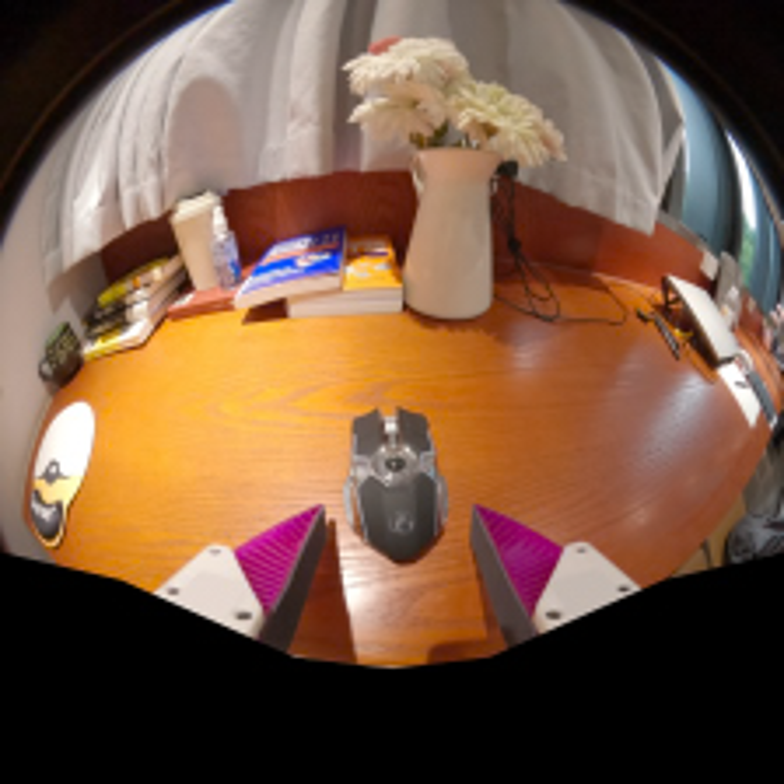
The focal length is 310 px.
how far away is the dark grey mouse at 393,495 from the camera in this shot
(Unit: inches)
7.2 inches.
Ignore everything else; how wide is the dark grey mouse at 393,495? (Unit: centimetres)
6.2 centimetres.
